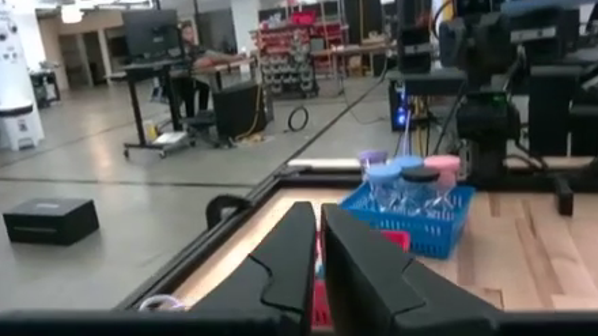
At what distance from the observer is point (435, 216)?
53.3 cm

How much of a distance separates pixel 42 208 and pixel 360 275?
2883mm

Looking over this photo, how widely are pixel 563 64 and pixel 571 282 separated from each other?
25.99 inches

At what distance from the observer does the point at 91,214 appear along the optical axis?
2.557 metres

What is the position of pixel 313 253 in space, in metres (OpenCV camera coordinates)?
(0.002, 0.016, 0.082)

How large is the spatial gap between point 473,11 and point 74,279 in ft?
6.761

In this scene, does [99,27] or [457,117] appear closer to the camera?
[457,117]

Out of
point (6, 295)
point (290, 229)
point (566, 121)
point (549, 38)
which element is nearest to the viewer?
point (290, 229)

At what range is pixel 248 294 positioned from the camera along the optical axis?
62 millimetres

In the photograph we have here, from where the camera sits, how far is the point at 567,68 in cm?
93.0

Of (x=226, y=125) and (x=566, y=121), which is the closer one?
(x=566, y=121)

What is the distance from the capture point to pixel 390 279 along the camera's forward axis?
0.069 meters

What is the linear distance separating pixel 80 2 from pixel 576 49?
16.514 feet

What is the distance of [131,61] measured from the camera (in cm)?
351.2

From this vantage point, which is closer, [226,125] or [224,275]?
[224,275]

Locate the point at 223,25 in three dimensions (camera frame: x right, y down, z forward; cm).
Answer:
(-84.9, -159.8, 480.2)

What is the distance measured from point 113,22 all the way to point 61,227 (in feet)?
10.740

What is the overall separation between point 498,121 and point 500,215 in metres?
0.155

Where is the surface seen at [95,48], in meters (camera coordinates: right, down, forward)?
(-2.394, -1.406, 4.967)

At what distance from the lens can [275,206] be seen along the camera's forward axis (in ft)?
2.410

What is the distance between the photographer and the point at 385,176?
57.4cm

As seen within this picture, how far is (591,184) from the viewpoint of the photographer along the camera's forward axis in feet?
2.118

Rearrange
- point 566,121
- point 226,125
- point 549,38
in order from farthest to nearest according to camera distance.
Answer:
point 226,125 → point 566,121 → point 549,38
